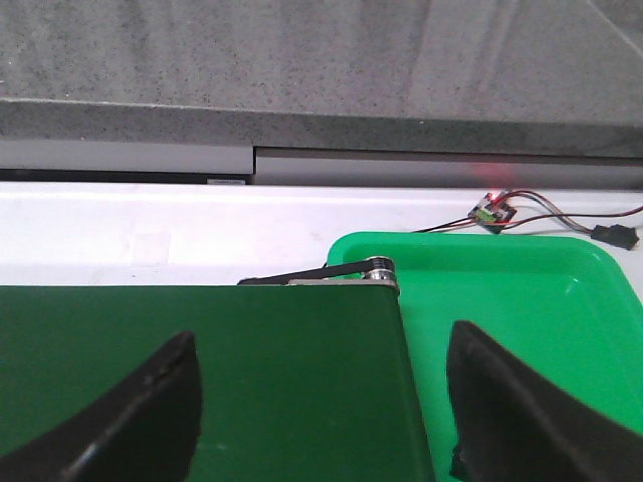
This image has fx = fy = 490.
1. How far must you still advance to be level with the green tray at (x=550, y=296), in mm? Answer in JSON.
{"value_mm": 299}
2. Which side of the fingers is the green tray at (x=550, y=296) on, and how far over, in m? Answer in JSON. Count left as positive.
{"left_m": -0.201}
